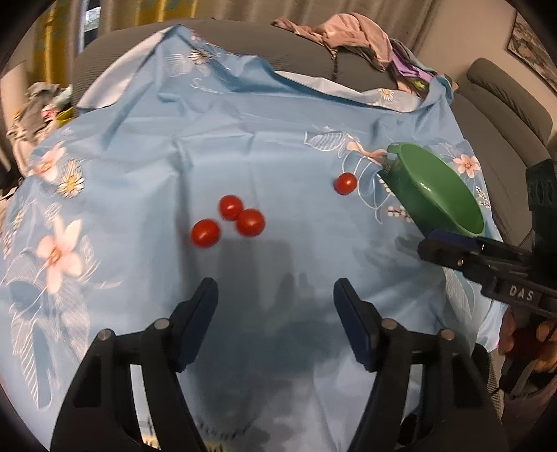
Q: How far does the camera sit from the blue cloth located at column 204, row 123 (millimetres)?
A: The blue cloth located at column 204, row 123 sits about 281 millimetres away.
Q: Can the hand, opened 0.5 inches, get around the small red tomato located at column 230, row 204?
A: No.
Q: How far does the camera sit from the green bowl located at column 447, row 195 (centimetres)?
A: Estimated at 33.4 centimetres.
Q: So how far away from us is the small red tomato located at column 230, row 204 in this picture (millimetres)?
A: Estimated at 211 millimetres.
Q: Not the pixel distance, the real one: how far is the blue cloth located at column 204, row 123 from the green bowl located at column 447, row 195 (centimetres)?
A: It comes to 47.1 centimetres.
